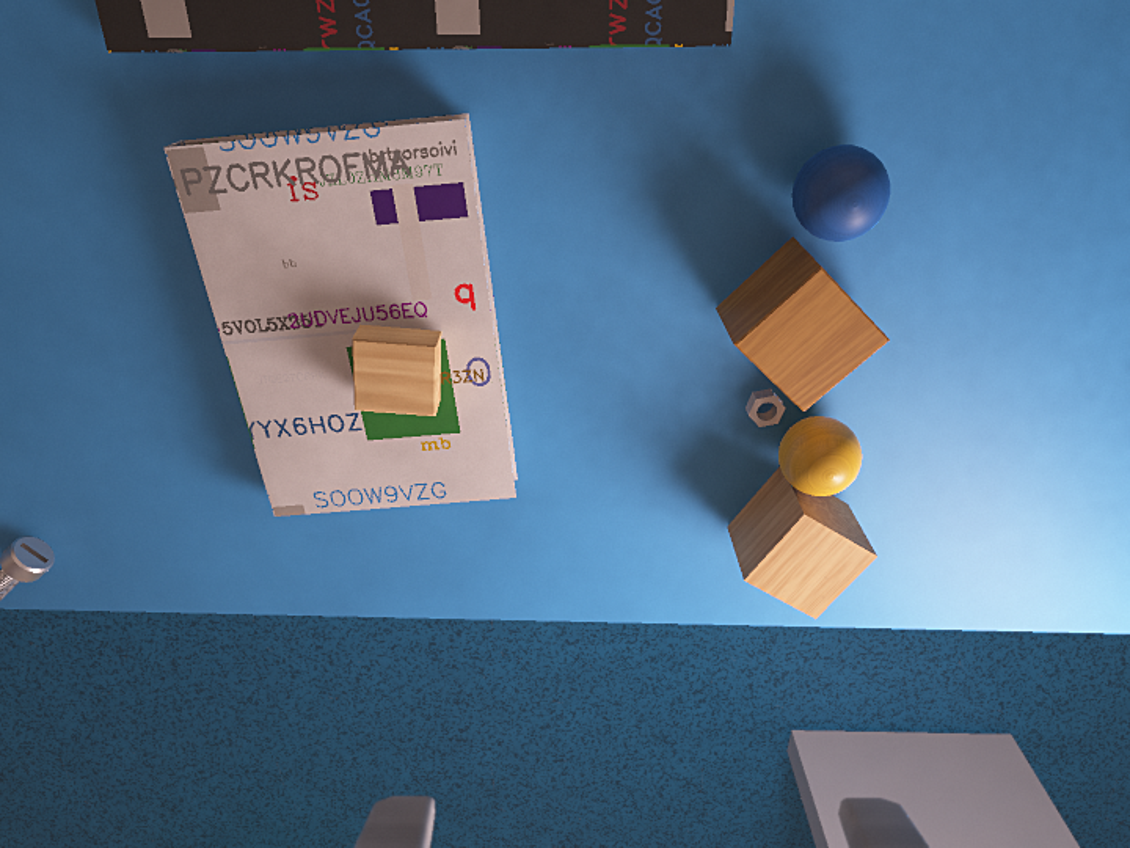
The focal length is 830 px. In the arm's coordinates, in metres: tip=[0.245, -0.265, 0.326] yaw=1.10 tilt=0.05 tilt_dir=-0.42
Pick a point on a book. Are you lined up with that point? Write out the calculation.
Book: pixel (333, 270)
Spot straight below the gripper: (577, 201)
Offset right in the picture ≈ -0.109 m
Offset up in the picture ≈ -0.028 m
Picture right, in the arm's axes = (cos(yaw), sin(yaw)) = (cos(1.10), sin(1.10)) = (0.454, 0.891)
Picture up, in the arm's axes = (-sin(yaw), cos(yaw)) = (-0.891, 0.454)
Move = offset right * picture right + offset up * picture up = -0.109 * (0.454, 0.891) + (-0.028) * (-0.891, 0.454) = (-0.025, -0.110) m
Target = tip + move = (0.245, -0.265) + (-0.025, -0.110) = (0.220, -0.375) m
Length of the move = sqrt((-0.025)^2 + (-0.110)^2) = 0.113 m
Lined up (within 0.02 m)? 0.113 >= 0.02, so no
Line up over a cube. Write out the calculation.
Cube: pixel (799, 545)
Spot straight below the gripper: (577, 201)
Offset right in the picture ≈ 0.110 m
Offset up in the picture ≈ -0.155 m
Picture right, in the arm's axes = (cos(yaw), sin(yaw)) = (cos(1.10), sin(1.10)) = (0.454, 0.891)
Picture up, in the arm's axes = (-sin(yaw), cos(yaw)) = (-0.891, 0.454)
Move = offset right * picture right + offset up * picture up = 0.110 * (0.454, 0.891) + (-0.155) * (-0.891, 0.454) = (0.188, 0.028) m
Target = tip + move = (0.245, -0.265) + (0.188, 0.028) = (0.433, -0.237) m
Length of the move = sqrt(0.188^2 + 0.028^2) = 0.190 m
Lined up before moving (within 0.02 m)? 0.190 >= 0.02, so no
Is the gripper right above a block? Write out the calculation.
Block: pixel (799, 325)
Spot straight below the gripper: (577, 201)
Offset right in the picture ≈ 0.093 m
Offset up in the picture ≈ -0.040 m
Picture right, in the arm's axes = (cos(yaw), sin(yaw)) = (cos(1.10), sin(1.10)) = (0.454, 0.891)
Picture up, in the arm's axes = (-sin(yaw), cos(yaw)) = (-0.891, 0.454)
Move = offset right * picture right + offset up * picture up = 0.093 * (0.454, 0.891) + (-0.040) * (-0.891, 0.454) = (0.078, 0.065) m
Target = tip + move = (0.245, -0.265) + (0.078, 0.065) = (0.323, -0.200) m
Length of the move = sqrt(0.078^2 + 0.065^2) = 0.102 m
Lined up (within 0.02 m)? 0.102 >= 0.02, so no
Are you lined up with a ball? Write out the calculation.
Ball: pixel (840, 193)
Spot straight below the gripper: (577, 201)
Offset right in the picture ≈ 0.105 m
Offset up in the picture ≈ 0.013 m
Picture right, in the arm's axes = (cos(yaw), sin(yaw)) = (cos(1.10), sin(1.10)) = (0.454, 0.891)
Picture up, in the arm's axes = (-sin(yaw), cos(yaw)) = (-0.891, 0.454)
Move = offset right * picture right + offset up * picture up = 0.105 * (0.454, 0.891) + 0.013 * (-0.891, 0.454) = (0.036, 0.099) m
Target = tip + move = (0.245, -0.265) + (0.036, 0.099) = (0.281, -0.166) m
Length of the move = sqrt(0.036^2 + 0.099^2) = 0.105 m
Lined up (within 0.02 m)? 0.105 >= 0.02, so no
